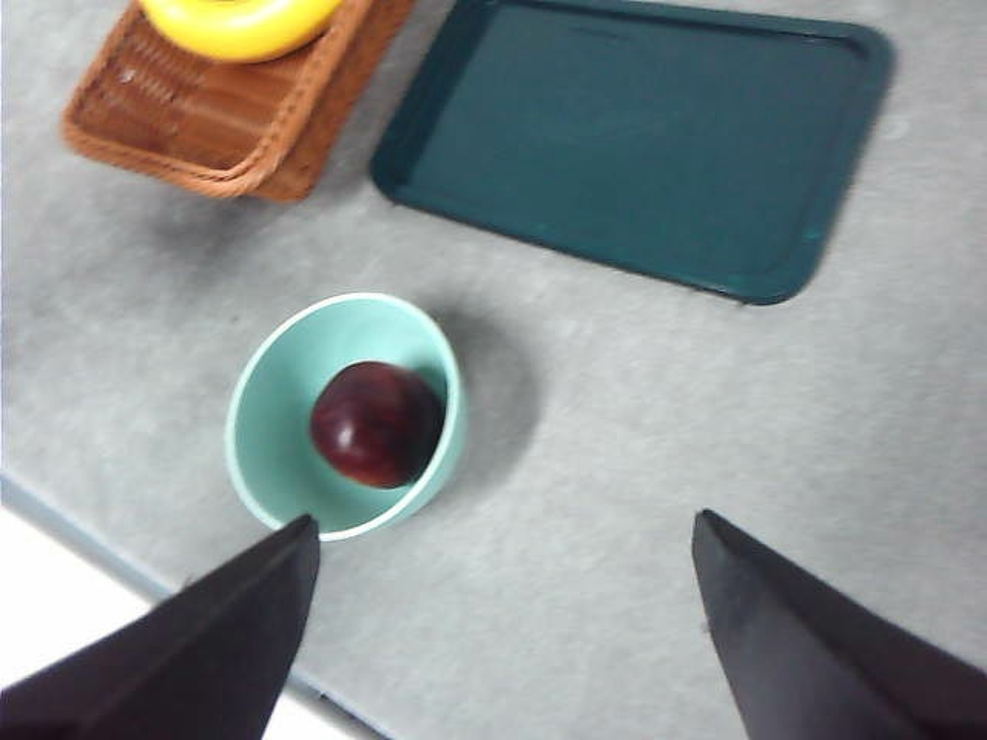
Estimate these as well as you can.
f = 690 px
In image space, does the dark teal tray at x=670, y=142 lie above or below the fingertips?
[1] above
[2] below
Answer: 1
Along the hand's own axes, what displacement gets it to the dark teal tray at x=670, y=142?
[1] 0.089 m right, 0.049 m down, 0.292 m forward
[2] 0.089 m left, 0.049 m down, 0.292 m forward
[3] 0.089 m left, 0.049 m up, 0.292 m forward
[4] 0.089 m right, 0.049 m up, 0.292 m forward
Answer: 4
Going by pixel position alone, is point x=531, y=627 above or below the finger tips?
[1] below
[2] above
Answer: 1
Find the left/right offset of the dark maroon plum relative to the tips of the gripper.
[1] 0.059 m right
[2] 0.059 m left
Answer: 2
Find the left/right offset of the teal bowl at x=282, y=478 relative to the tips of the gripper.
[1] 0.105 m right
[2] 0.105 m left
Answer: 2
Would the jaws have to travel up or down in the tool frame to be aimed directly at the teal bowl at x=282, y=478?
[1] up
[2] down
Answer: 2
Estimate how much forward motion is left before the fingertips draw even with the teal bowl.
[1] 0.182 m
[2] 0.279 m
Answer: 1
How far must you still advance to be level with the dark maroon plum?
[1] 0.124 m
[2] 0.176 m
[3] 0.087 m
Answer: 2
